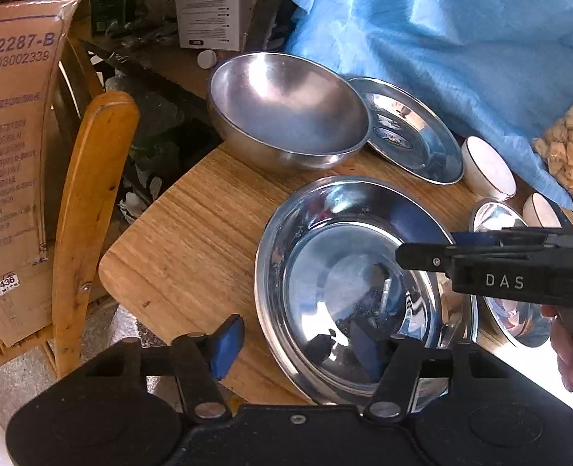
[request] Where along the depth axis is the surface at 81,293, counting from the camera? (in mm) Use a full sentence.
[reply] From the lens, the surface at 81,293 is about 307 mm away.
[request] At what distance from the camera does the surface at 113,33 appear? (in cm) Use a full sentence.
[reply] The surface at 113,33 lies at roughly 29.1 cm from the camera.
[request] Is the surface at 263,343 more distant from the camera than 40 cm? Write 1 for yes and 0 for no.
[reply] 0
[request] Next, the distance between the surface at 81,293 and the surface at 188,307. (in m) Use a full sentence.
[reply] The distance from the surface at 81,293 to the surface at 188,307 is 0.256 m.
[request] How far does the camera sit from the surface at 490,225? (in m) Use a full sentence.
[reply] In camera coordinates, the surface at 490,225 has a depth of 0.232 m.
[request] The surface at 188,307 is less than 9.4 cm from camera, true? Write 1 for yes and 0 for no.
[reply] 0
